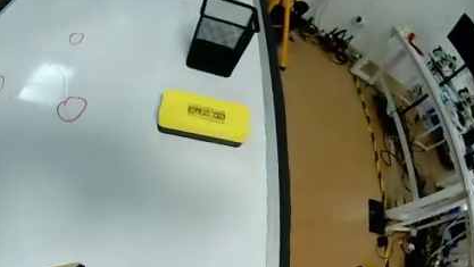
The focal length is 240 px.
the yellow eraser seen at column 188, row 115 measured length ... 10.9 centimetres
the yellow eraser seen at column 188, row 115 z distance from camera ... 26.8 centimetres
